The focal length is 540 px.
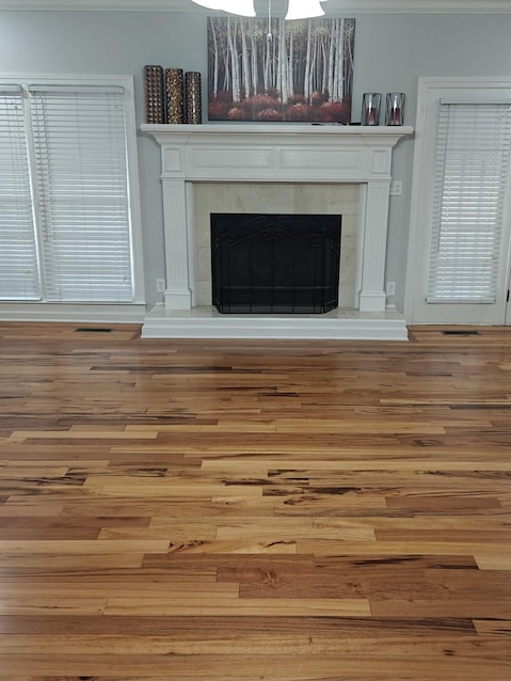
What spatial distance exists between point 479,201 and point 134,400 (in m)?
3.25

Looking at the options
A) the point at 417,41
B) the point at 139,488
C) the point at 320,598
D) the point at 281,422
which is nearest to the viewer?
the point at 320,598

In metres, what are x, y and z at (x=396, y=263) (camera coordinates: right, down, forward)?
(1.23, -0.68, 4.64)

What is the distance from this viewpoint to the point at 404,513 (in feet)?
7.26

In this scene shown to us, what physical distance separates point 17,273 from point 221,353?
2076 mm

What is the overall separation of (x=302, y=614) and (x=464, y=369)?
8.14 feet

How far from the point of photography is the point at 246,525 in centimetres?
215

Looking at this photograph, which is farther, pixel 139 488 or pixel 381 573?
pixel 139 488

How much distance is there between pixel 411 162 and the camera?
4.40 m

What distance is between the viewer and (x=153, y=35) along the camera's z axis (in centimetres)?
421

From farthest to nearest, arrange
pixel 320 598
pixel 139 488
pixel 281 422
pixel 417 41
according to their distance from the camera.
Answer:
pixel 417 41 > pixel 281 422 > pixel 139 488 > pixel 320 598

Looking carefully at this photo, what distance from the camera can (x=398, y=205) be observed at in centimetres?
451

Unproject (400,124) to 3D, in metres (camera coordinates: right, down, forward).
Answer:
(1.15, -1.72, 4.17)

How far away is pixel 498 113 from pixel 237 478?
3679mm

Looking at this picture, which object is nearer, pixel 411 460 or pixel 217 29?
pixel 411 460

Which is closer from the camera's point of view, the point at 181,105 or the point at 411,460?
the point at 411,460

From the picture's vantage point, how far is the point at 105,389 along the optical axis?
3445 mm

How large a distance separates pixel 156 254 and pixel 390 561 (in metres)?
3.41

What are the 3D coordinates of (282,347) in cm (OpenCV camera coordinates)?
(21, 5, 417)

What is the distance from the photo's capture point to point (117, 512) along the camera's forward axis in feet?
7.38

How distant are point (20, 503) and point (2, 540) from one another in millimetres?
235

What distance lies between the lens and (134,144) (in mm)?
4415

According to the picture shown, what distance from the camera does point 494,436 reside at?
2830 millimetres
